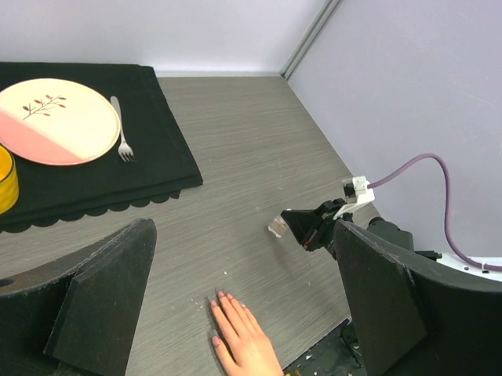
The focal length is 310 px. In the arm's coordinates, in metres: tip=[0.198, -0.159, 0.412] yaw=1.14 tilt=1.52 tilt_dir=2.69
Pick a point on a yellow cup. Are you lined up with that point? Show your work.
Yellow cup: at (9, 187)
Spot straight below the gripper: (131, 351)
Offset right in the image ≈ -0.211 m
Offset up in the image ≈ 0.185 m
Image right, in the arm's axes = (cos(yaw), sin(yaw)) = (cos(1.14), sin(1.14)) = (0.418, 0.909)
Image up, in the arm's axes = (-sin(yaw), cos(yaw)) = (-0.909, 0.418)
Move = offset right × image right + offset up × image up = -0.211 × (0.418, 0.909) + 0.185 × (-0.909, 0.418) = (-0.256, -0.114) m
Goal = tip + move = (0.198, -0.159) + (-0.256, -0.114) = (-0.058, -0.273) m
Distance to move = √((-0.256)² + (-0.114)²) = 0.280 m
Lined up (within 0.02 m)? 0.280 ≥ 0.02, so no
